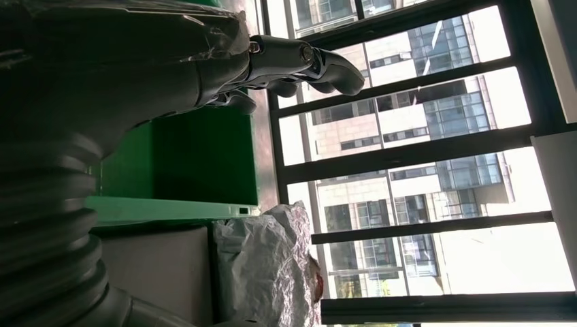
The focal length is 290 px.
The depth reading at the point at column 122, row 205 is 19.5cm.
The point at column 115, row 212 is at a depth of 19.0cm.
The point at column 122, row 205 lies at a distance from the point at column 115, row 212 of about 0.7cm.
